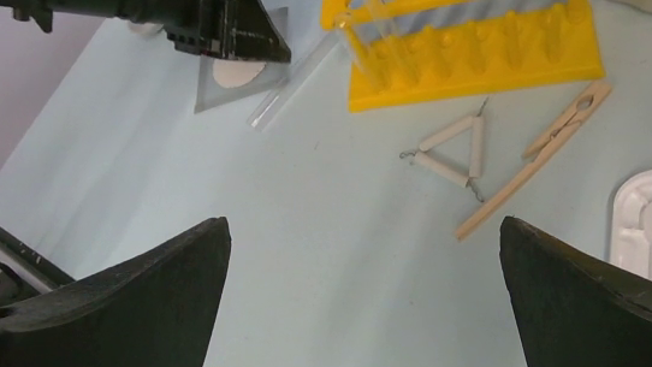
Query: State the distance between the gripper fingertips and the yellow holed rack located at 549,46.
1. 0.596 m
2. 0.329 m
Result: 2
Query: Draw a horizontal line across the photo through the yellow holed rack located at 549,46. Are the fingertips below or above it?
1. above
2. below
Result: 2
